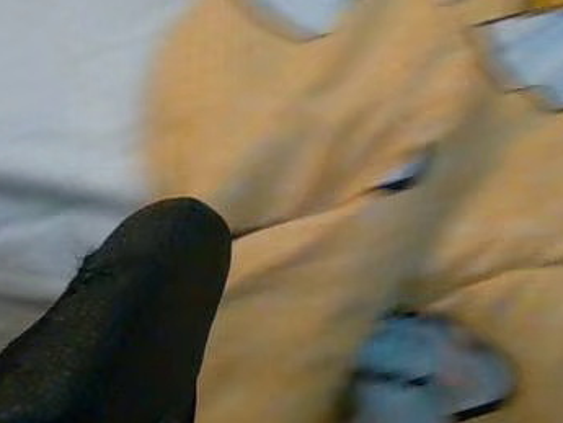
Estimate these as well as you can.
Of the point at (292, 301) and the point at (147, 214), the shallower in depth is the point at (147, 214).
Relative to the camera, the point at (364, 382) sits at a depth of 363 millimeters.
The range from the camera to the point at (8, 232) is 478 millimeters.
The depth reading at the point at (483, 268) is 329 millimeters.
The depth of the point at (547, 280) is 317 millimeters.
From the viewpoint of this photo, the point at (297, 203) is 352 millimeters away.
